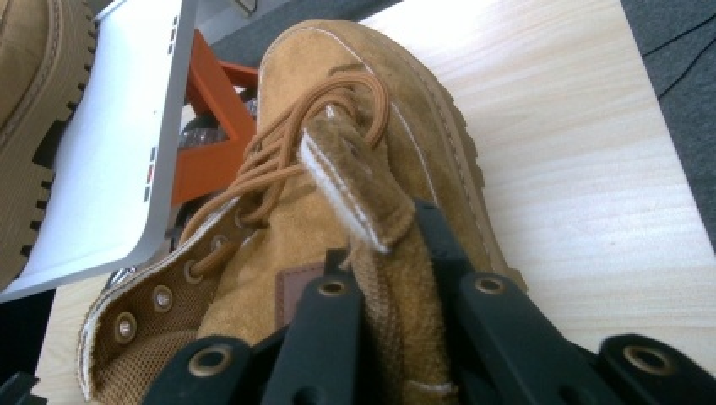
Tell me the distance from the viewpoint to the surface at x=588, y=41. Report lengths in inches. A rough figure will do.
11 in
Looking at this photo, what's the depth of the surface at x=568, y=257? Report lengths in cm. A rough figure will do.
25 cm
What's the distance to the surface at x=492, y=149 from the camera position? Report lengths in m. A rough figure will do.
0.30 m
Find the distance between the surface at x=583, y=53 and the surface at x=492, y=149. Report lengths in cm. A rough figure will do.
10 cm
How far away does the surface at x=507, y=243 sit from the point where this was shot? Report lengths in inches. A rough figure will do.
11 in
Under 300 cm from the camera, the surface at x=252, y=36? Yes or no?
yes
